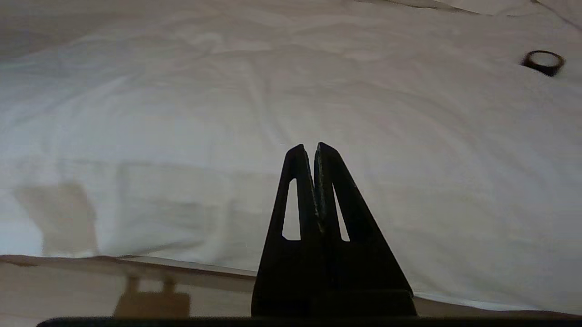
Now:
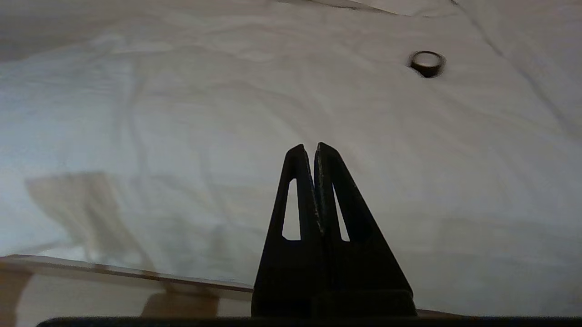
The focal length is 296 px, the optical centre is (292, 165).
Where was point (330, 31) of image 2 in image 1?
[424, 30]
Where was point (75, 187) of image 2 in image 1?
[221, 188]
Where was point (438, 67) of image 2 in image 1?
[559, 66]
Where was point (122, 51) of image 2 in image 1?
[223, 50]
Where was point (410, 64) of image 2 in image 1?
[524, 63]
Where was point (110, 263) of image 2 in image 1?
[229, 266]
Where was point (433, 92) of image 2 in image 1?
[566, 91]
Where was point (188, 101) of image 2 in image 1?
[323, 101]
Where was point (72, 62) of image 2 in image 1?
[181, 62]
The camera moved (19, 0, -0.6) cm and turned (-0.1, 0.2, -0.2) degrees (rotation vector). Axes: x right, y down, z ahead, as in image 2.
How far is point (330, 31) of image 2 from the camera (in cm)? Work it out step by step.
Match in image 1: (424, 30)
Lens distortion: small
Corrected for the turn = (424, 30) rotated by (0.1, -0.2, 0.2) degrees = (423, 30)
Parallax in x = 423 - 330 = 93 px
Pixels from centre = 423 - 292 = 131 px
Depth = (focal length * move right - pixels from centre * move ahead) / parallax = (296 * 19 - 131 * (-0.6)) / 93 = (5624 - (-78.6)) / 93 = 5702.6 / 93 = 61.3 cm
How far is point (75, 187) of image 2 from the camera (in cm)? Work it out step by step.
Match in image 1: (221, 188)
Lens distortion: small
Corrected for the turn = (221, 188) rotated by (0.1, -0.2, 0.2) degrees = (220, 187)
Parallax in x = 220 - 75 = 145 px
Pixels from centre = 220 - 292 = -72 px
Depth = (focal length * move right - pixels from centre * move ahead) / parallax = (296 * 19 - (-72) * (-0.6)) / 145 = (5624 - 43.2) / 145 = 5580.8 / 145 = 38.5 cm
